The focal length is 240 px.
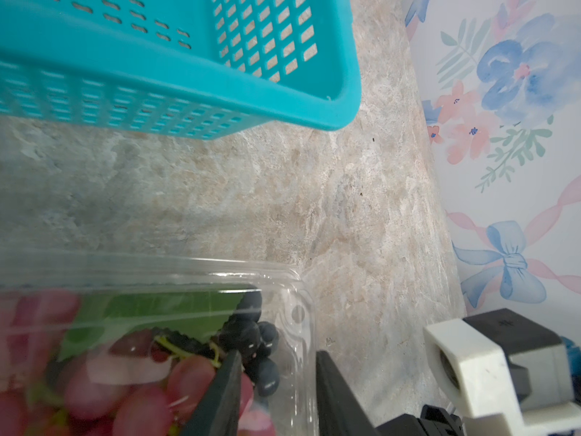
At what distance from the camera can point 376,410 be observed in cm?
26.2

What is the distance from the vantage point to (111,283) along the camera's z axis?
133 mm

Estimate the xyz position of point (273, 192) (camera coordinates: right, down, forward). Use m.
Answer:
(-0.016, -0.022, 0.219)

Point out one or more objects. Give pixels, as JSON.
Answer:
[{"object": "green leaf", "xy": [146, 313]}]

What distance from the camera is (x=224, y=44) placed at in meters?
0.183

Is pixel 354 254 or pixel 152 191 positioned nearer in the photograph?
pixel 152 191

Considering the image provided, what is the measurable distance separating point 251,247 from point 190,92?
0.137m

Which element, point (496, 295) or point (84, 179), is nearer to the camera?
point (84, 179)

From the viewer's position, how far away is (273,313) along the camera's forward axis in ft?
0.652

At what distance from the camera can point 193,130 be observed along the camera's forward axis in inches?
6.06

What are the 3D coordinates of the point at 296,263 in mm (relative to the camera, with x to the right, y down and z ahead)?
(5, 39, 223)

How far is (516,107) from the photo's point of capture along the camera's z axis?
0.441 meters

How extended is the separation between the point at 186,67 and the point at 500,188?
57.3 cm

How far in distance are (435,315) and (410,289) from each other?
82 millimetres

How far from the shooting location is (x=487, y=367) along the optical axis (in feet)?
0.322

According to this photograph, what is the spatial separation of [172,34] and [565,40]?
0.563 metres

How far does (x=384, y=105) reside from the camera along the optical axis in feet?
1.262

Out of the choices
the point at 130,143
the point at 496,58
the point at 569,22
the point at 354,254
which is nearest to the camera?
the point at 130,143
